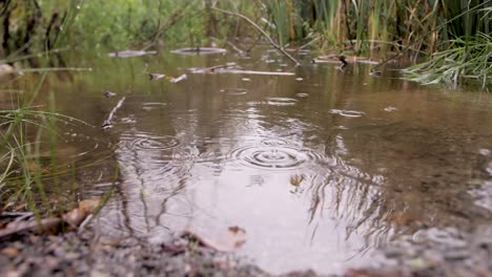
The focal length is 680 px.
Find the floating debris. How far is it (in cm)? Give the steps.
Position in the image: (252, 72)
Edge pixels: (216, 70), (294, 75)
Size in pixels = √((294 − 216)² + (75 − 70)²) = 78 px
True size ≈ 31.5 cm
Distance from the camera = focal length × true size / size in pixels = 680 × 31.5 / 78 = 274.6 cm
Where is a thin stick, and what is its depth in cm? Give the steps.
Position in the image: (260, 30)
Edge pixels: (212, 7), (299, 63)
Size in pixels = √((299 − 212)² + (63 − 7)²) = 103 px
True size ≈ 42.7 cm
Distance from the camera = focal length × true size / size in pixels = 680 × 42.7 / 103 = 281.9 cm
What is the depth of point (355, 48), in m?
3.091
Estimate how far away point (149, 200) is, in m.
1.444
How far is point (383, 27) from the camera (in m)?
3.005
